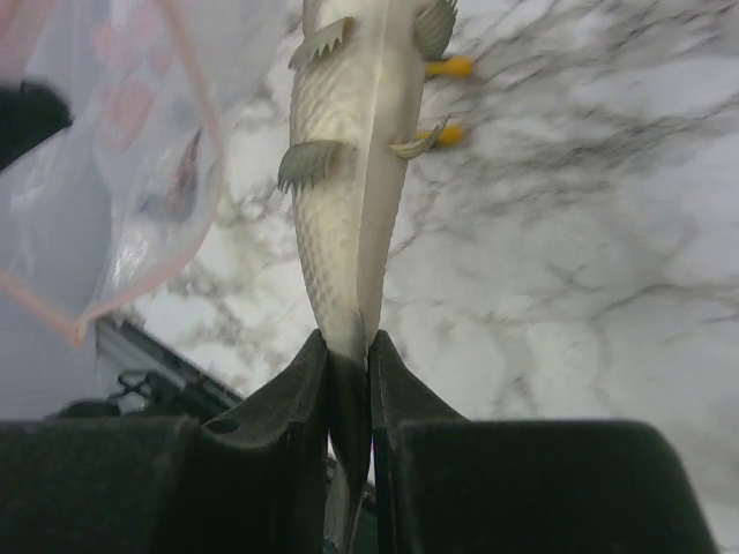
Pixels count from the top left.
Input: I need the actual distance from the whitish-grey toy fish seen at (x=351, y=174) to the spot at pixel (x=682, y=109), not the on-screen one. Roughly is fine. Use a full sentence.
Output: The distance separating the whitish-grey toy fish seen at (x=351, y=174) and the spot at pixel (x=682, y=109) is roughly 18 cm.
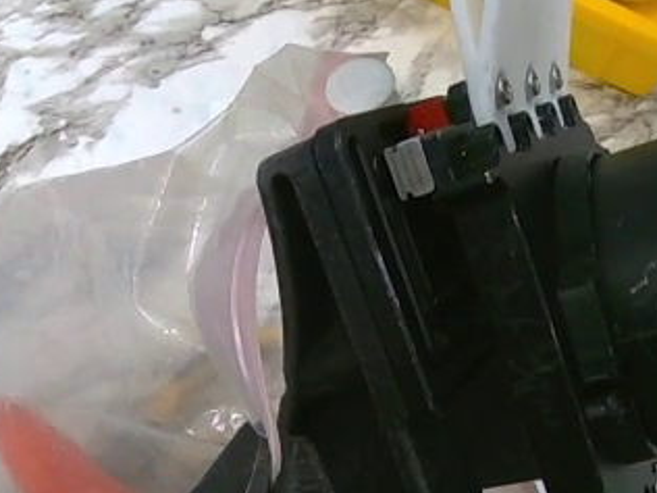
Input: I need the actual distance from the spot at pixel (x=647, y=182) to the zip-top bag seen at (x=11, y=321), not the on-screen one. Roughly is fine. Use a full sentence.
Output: The distance separating the spot at pixel (x=647, y=182) and the zip-top bag seen at (x=11, y=321) is roughly 35 cm.
